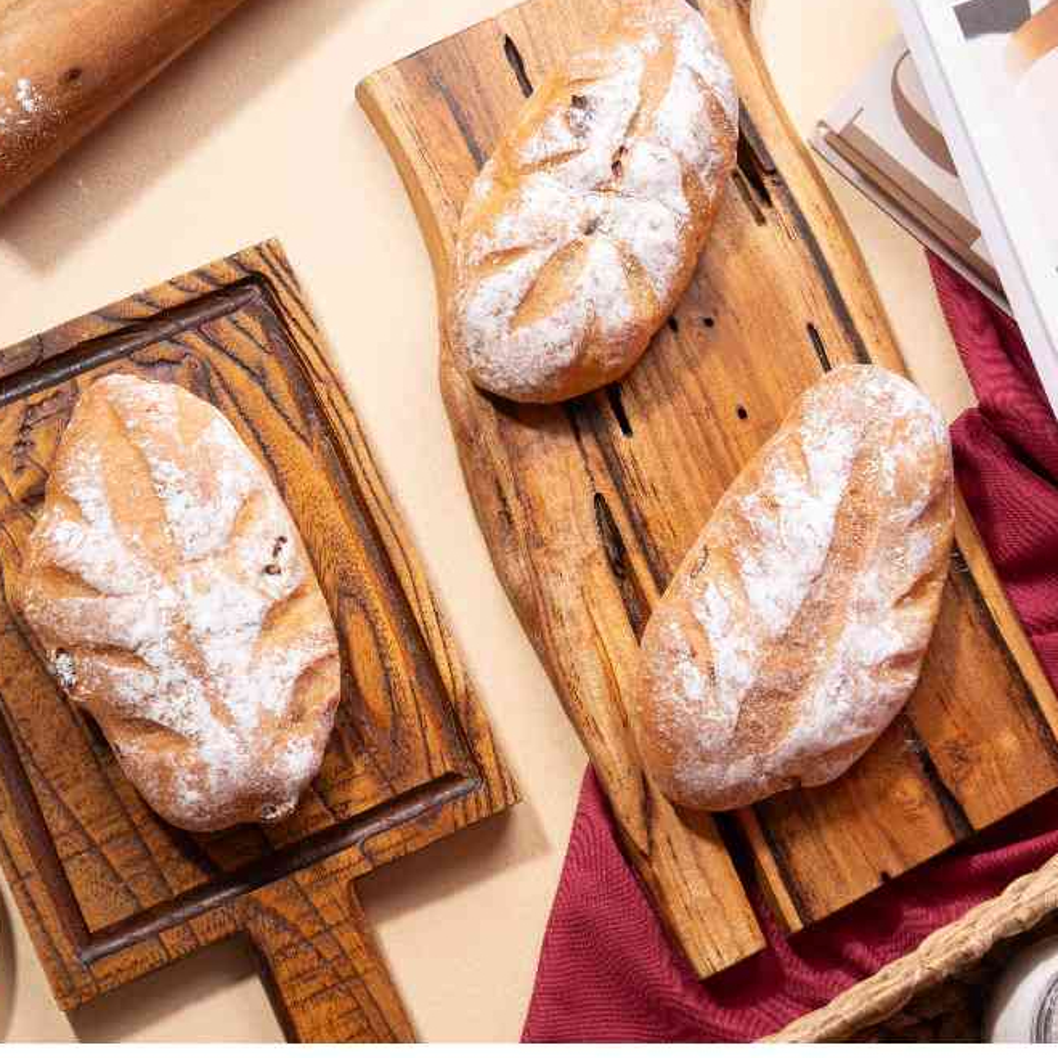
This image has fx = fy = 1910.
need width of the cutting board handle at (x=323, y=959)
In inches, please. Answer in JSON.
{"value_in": 1.9}

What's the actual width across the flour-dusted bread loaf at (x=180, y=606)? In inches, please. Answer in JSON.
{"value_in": 4.3}

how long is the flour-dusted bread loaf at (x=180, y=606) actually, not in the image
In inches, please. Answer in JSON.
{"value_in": 7.2}

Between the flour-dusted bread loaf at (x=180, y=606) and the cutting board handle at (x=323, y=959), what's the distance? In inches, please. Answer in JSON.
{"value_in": 6.4}

